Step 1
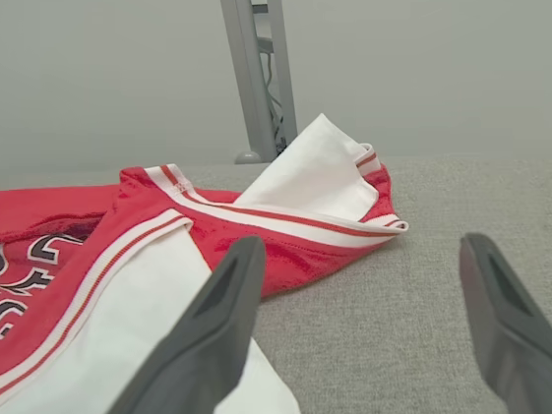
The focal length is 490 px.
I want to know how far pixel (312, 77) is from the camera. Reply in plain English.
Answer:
It's about 64.6 centimeters away.
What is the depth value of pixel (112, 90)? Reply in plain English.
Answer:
About 67.7 centimeters.
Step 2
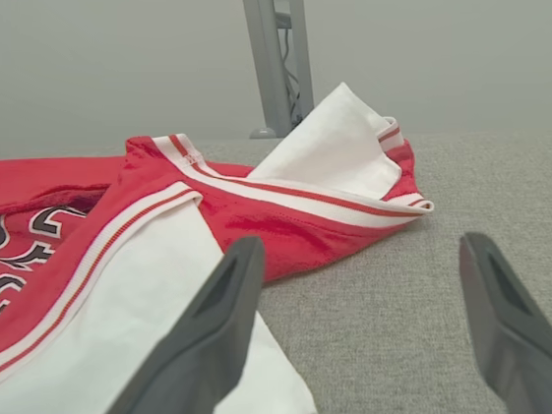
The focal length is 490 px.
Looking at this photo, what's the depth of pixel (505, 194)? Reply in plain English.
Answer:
Roughly 27.1 centimeters from the viewpoint.
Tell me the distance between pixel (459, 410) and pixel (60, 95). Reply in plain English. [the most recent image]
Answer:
My estimate is 67.3 centimeters.
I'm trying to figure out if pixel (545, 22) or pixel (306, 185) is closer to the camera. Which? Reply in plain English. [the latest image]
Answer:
Pixel (306, 185) is nearer the lens.
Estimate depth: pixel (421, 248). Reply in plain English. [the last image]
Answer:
The camera is 23.6 centimeters from pixel (421, 248).
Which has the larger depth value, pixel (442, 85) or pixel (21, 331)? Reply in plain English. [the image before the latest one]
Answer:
Pixel (442, 85), it's more distant.
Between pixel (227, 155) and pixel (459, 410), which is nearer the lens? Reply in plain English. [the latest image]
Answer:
It looks like pixel (459, 410) is nearer.
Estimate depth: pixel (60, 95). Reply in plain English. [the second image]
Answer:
69.6 centimeters.
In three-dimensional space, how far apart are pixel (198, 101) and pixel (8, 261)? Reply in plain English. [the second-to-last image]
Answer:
Estimated: 42.2 centimeters.
